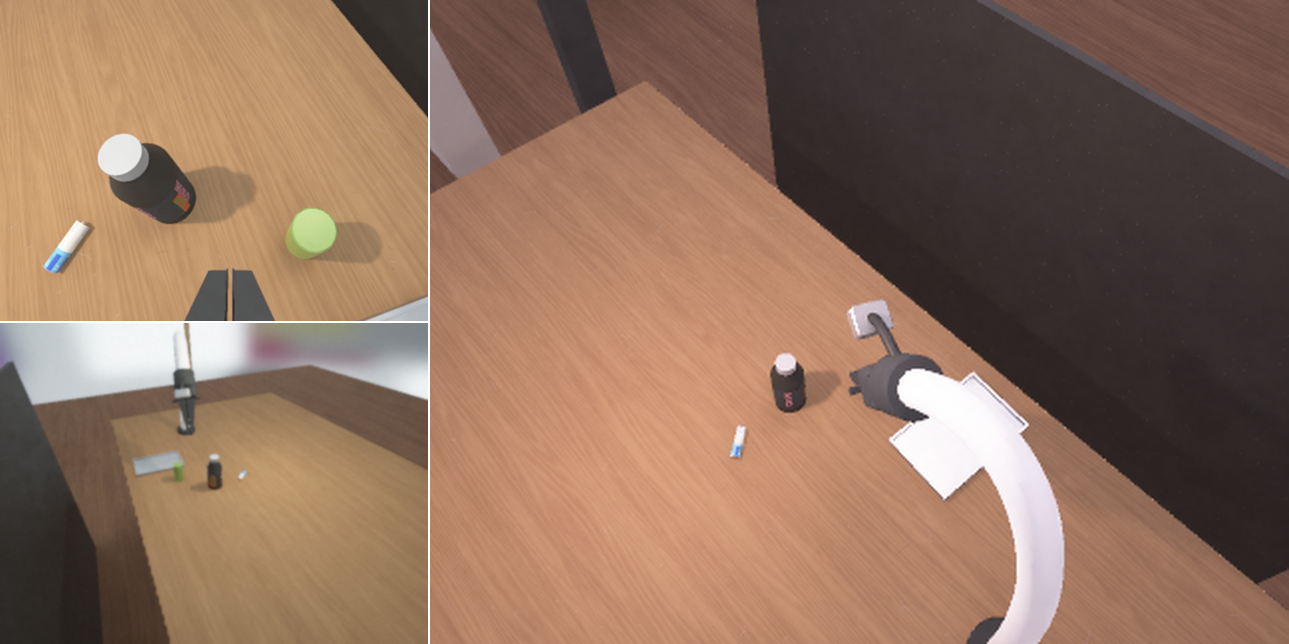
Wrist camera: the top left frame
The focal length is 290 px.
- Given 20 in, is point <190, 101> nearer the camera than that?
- yes
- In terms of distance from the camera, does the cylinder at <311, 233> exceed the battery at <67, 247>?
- no
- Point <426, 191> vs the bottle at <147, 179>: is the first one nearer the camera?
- no
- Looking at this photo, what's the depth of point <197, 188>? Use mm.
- 305 mm
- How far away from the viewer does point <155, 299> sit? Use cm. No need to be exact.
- 27 cm
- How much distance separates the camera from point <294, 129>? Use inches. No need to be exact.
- 12 in
